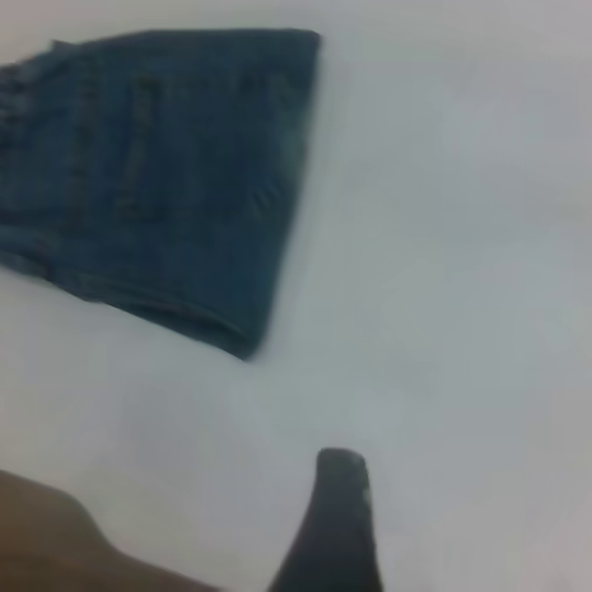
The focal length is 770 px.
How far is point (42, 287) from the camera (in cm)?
59.5
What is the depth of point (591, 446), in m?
0.508
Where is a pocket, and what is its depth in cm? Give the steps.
Location: (205, 139)
Edge pixels: (127, 147), (280, 147)
Size in pixels = 280 − 127 = 153 px
True size ≈ 11.9 cm
Depth = focal length × true size ÷ size in pixels = 770 × 11.9 ÷ 153 = 59.9 cm
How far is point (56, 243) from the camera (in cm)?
58.5
